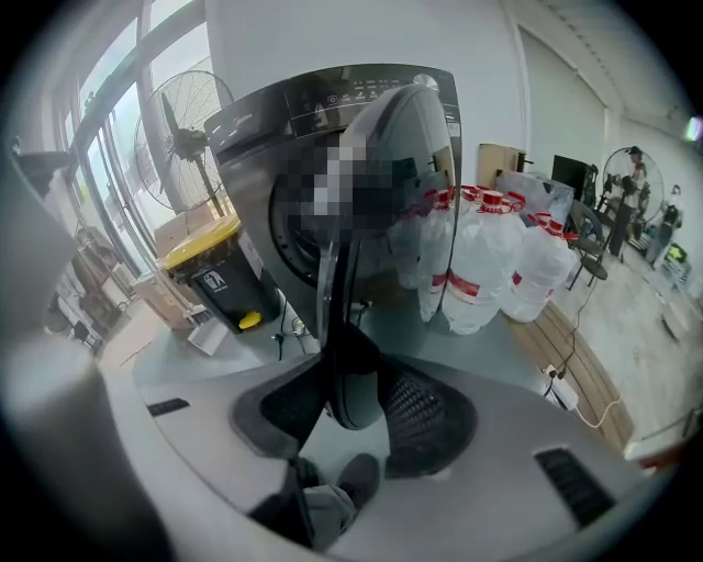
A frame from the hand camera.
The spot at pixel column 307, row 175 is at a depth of 342 mm.
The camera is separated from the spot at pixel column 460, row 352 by 588 mm.
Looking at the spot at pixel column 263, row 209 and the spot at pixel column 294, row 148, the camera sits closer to the spot at pixel column 294, row 148.
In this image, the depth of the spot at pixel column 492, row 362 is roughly 519 mm.
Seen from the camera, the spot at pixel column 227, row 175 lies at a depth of 312 mm.
